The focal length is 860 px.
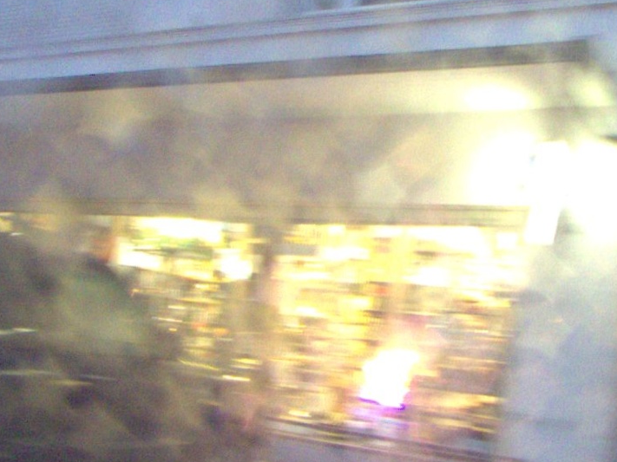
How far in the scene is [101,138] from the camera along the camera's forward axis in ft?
34.7

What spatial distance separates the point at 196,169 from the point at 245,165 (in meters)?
0.65

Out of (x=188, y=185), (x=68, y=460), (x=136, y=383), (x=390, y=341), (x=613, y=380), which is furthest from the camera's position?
(x=188, y=185)

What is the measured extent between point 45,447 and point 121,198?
6.12 m

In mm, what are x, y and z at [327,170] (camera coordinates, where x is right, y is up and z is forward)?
(197, 588, 9011)

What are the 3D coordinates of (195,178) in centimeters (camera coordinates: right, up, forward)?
(-127, 56, 983)

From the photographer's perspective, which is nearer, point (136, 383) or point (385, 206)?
point (136, 383)

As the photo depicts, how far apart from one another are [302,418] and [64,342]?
15.2 feet

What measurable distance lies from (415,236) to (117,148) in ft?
12.7

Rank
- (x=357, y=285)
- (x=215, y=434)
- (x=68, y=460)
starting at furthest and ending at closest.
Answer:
(x=357, y=285) > (x=215, y=434) > (x=68, y=460)

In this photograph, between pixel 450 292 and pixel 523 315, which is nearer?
pixel 523 315

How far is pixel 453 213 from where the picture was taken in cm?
827

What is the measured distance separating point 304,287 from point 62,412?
17.1ft

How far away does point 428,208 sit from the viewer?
27.4 ft

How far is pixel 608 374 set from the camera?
7332mm

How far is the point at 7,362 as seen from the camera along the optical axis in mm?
4141

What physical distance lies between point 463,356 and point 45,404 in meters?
4.59

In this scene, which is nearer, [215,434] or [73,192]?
[215,434]

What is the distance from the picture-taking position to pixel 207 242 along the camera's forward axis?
11808mm

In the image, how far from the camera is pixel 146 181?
10.2m

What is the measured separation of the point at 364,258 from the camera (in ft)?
40.1

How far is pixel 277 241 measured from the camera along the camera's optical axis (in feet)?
30.5

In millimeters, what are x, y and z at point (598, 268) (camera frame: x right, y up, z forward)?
(2533, -320, 7515)
